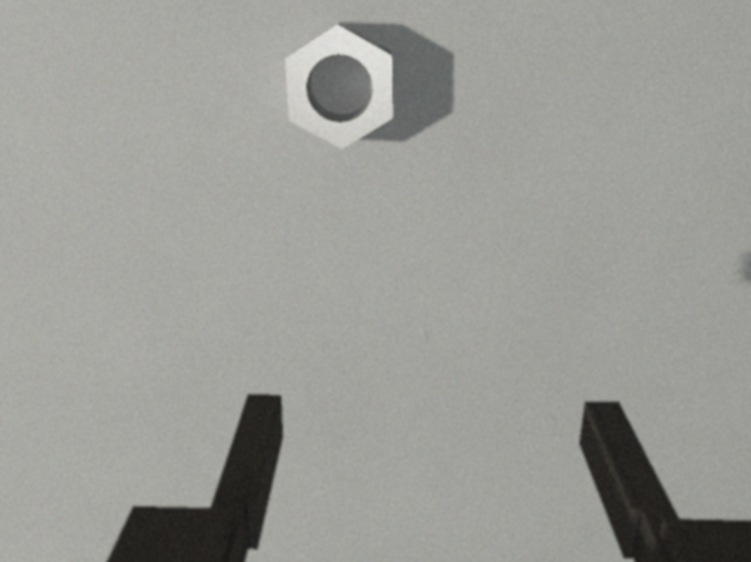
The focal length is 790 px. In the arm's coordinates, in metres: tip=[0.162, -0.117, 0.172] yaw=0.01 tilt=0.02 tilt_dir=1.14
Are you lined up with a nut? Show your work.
Nut: pixel (321, 116)
Spot straight below the gripper: (411, 236)
Gap right in the picture ≈ -0.031 m
Gap up in the picture ≈ 0.043 m
Picture right, in the arm's axes = (cos(yaw), sin(yaw)) = (cos(0.01), sin(0.01)) = (1.000, 0.010)
Picture up, in the arm's axes = (-sin(yaw), cos(yaw)) = (-0.010, 1.000)
Move = gap right × picture right + gap up × picture up = -0.031 × (1.000, 0.010) + 0.043 × (-0.010, 1.000) = (-0.031, 0.043) m
New position = tip + move = (0.162, -0.117) + (-0.031, 0.043) = (0.131, -0.074) m
Length of the move = √((-0.031)² + 0.043²) = 0.053 m
Lined up (within 0.02 m)? 0.053 ≥ 0.02, so no
